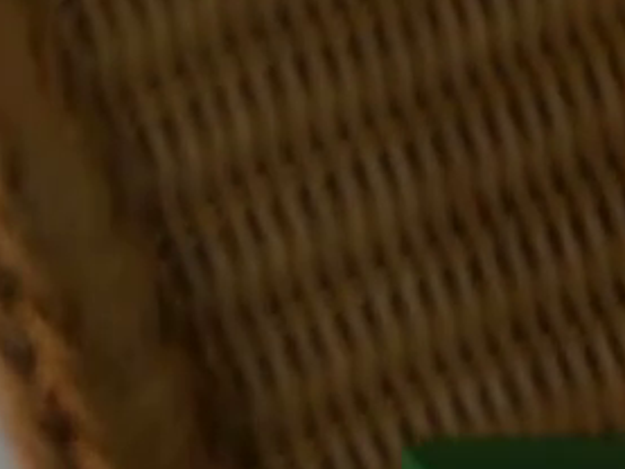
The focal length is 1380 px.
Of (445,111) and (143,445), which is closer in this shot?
(143,445)

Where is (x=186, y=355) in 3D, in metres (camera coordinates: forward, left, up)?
(0.252, 0.023, -0.022)

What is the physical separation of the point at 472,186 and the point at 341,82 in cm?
3.2

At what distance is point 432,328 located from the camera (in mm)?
261

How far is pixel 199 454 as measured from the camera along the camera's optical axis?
0.243 metres

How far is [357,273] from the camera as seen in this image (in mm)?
261

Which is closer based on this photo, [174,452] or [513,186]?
[174,452]

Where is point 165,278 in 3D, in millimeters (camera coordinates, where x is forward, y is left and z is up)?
(254, 27, -8)

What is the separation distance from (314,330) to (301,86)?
0.153 feet

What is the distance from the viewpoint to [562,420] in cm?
26.2

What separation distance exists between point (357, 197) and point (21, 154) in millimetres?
74

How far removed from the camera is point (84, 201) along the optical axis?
0.782 ft

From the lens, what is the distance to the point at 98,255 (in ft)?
0.760

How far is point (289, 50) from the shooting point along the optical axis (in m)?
0.268

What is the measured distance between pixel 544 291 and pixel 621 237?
18 millimetres

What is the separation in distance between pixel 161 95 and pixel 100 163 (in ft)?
0.058

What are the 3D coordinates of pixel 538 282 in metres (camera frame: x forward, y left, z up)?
(0.267, -0.042, -0.009)

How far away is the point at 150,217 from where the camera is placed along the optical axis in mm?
257

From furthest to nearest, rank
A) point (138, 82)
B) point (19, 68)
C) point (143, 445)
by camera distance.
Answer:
point (138, 82) > point (19, 68) > point (143, 445)

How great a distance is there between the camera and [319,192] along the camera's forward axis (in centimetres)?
26.3

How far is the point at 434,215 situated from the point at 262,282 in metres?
0.035

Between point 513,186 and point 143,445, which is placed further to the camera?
point 513,186

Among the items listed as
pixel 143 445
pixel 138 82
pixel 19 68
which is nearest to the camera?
pixel 143 445
